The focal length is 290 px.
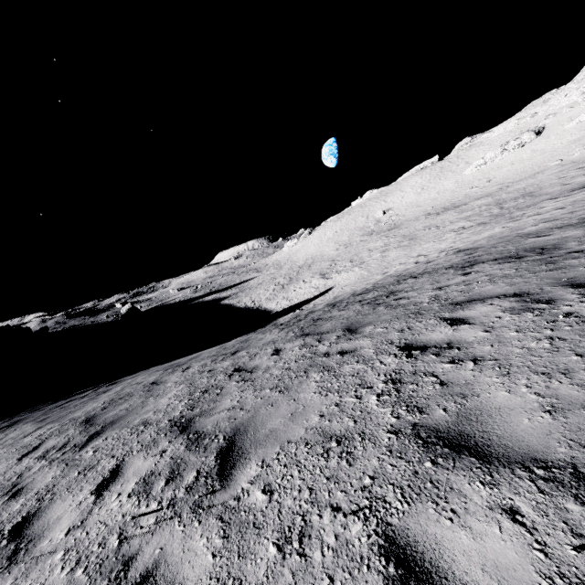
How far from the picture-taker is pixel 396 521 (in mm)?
2049

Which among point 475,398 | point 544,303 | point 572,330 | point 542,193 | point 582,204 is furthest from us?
point 542,193

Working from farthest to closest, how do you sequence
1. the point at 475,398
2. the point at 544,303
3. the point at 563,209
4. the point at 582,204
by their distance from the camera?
the point at 563,209 > the point at 582,204 > the point at 544,303 > the point at 475,398

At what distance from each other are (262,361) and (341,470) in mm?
4519

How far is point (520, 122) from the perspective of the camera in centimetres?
6150

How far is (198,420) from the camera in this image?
4.86 meters

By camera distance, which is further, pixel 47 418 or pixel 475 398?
pixel 47 418

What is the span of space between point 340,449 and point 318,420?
0.68m

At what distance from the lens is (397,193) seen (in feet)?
240

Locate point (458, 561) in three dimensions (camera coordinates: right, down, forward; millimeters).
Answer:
(963, 1562, 1697)

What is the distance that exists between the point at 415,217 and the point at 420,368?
194ft

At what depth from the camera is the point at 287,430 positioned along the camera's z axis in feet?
11.9

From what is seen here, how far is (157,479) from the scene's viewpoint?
143 inches

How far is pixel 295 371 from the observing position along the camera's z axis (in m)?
5.59

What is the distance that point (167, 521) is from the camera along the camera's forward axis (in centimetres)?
288

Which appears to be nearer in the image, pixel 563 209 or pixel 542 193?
pixel 563 209

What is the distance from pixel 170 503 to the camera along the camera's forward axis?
3121 millimetres

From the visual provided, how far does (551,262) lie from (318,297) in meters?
29.0

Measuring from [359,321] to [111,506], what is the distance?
233 inches

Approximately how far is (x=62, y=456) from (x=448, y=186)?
231 ft

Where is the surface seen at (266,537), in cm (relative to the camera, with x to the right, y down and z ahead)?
(-21, 193, 230)

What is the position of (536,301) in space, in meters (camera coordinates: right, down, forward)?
(3.86, 0.14, 4.64)

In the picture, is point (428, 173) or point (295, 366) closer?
point (295, 366)
